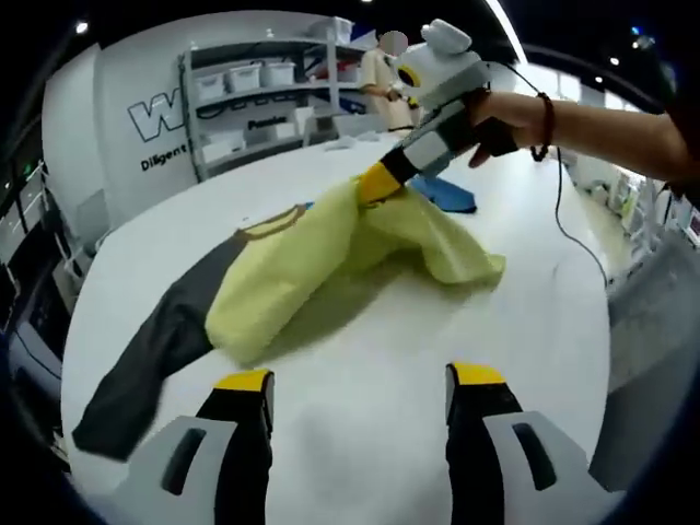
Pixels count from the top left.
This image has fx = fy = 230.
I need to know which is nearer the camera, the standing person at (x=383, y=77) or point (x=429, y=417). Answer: Point (x=429, y=417).
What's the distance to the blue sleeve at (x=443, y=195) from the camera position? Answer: ~16.5 inches.
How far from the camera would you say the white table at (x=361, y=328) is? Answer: ~7.9 inches.
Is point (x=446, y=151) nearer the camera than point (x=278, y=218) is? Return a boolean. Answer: True
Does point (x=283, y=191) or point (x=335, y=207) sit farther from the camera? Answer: Point (x=283, y=191).
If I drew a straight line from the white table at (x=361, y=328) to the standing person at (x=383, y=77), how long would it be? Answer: ~70.1 inches.
